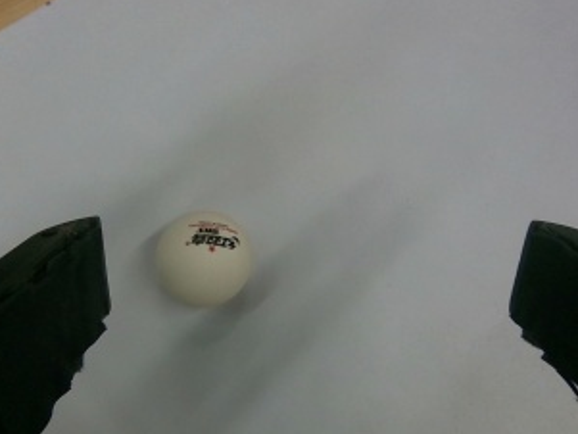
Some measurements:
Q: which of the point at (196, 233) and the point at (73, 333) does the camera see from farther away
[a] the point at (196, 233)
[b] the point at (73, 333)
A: [a] the point at (196, 233)
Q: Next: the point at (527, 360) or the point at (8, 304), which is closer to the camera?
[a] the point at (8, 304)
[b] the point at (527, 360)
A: [a] the point at (8, 304)
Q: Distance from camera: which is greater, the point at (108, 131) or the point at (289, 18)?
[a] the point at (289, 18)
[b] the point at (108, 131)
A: [a] the point at (289, 18)
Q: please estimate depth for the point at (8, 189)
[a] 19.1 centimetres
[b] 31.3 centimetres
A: [a] 19.1 centimetres
